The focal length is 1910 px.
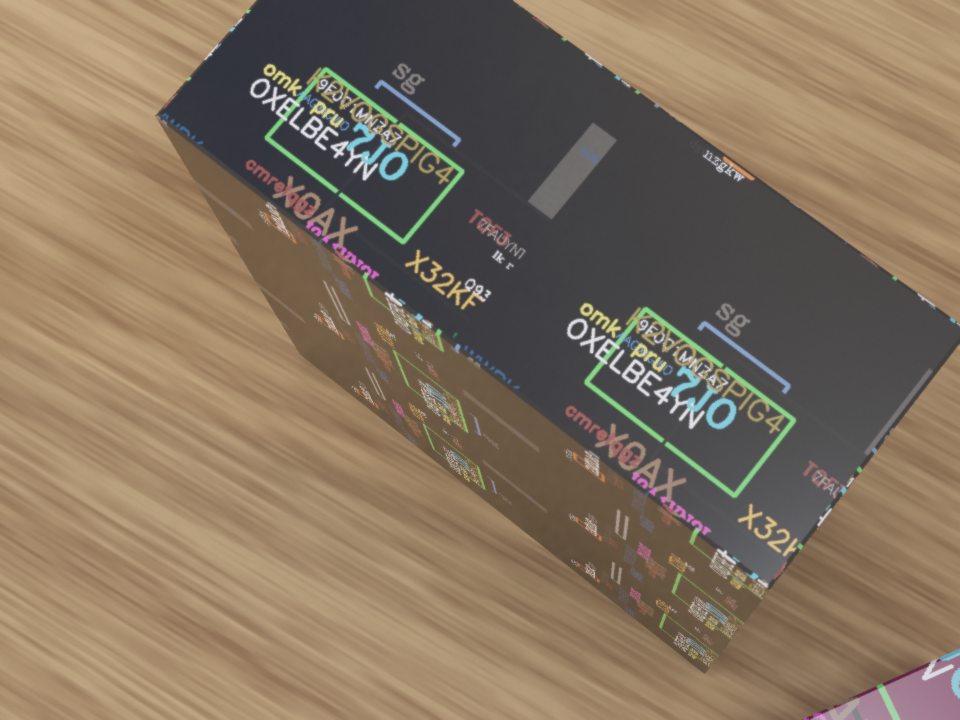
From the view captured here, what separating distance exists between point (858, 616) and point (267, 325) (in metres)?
0.193

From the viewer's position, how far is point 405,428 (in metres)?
0.542

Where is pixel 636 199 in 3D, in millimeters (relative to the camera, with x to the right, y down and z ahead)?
(30, -31, 369)

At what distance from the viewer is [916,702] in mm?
448

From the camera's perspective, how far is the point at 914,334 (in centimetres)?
36.0

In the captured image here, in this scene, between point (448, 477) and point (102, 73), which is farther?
point (102, 73)

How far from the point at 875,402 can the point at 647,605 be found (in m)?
0.155

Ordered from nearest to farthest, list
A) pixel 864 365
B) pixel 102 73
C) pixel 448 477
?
pixel 864 365, pixel 448 477, pixel 102 73

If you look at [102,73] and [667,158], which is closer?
[667,158]

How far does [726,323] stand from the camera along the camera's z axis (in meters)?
0.362

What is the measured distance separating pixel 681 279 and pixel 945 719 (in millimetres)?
147

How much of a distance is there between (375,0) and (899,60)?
0.824 ft

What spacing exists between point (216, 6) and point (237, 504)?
0.158m

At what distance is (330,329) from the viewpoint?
47.1cm

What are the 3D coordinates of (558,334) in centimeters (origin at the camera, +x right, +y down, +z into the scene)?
(1.5, -0.5, 36.4)

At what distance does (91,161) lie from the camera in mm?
590

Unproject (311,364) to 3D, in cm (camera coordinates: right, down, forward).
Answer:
(-5.0, 0.1, 57.1)

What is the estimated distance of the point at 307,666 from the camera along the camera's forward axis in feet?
1.803

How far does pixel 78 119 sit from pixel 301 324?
0.135 meters

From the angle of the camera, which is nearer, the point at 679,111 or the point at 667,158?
the point at 667,158

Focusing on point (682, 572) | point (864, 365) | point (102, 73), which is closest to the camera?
point (864, 365)

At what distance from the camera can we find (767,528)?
1.157ft

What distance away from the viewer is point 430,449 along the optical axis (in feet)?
1.781
